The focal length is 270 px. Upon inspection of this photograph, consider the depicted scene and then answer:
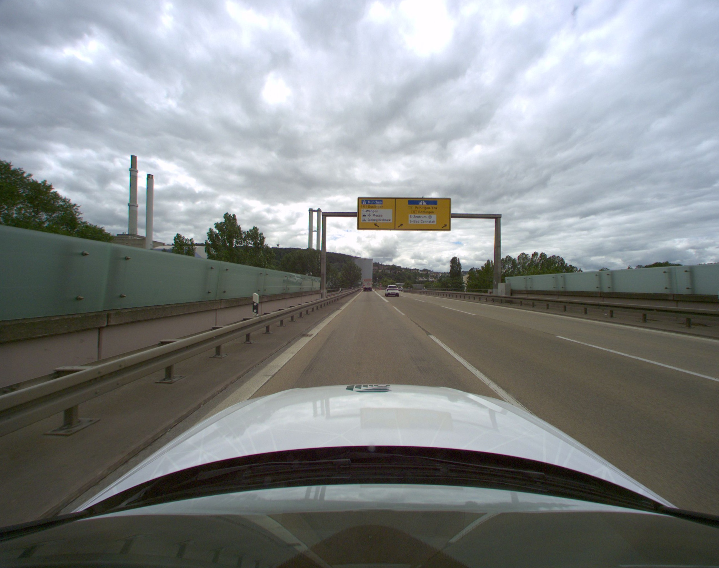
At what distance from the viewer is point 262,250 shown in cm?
2725

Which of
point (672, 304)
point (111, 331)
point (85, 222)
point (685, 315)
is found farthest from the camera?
point (85, 222)

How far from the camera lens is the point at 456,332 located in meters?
8.41

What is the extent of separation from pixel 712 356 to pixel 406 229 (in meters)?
18.9

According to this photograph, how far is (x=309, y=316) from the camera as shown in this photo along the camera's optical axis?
1231 centimetres

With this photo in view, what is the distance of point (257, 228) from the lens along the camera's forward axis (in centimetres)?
2737

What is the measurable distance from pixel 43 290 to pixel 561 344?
30.7 feet

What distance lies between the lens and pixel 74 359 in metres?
3.61

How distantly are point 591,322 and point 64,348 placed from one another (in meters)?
14.4

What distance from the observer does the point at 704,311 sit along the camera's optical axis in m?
7.94

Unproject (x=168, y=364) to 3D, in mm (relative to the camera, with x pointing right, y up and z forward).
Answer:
(-2596, -1076, 3566)

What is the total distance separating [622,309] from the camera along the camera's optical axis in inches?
414

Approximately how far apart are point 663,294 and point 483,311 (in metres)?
7.13

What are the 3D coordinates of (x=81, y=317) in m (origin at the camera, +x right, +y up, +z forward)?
(-3.79, -0.46, 3.60)

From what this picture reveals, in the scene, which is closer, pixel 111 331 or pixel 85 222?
pixel 111 331

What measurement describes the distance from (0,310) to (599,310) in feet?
60.5

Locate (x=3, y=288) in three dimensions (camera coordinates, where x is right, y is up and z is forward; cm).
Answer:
(-387, -6, 288)

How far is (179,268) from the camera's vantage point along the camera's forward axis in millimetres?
5552

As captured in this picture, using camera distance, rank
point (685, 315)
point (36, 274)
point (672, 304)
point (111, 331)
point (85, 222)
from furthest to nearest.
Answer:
point (85, 222) → point (672, 304) → point (685, 315) → point (111, 331) → point (36, 274)

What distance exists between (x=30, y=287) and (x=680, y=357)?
34.5 ft

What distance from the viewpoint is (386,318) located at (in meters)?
12.3

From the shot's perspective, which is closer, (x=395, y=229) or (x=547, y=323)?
(x=547, y=323)

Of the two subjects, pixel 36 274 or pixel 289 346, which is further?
pixel 289 346
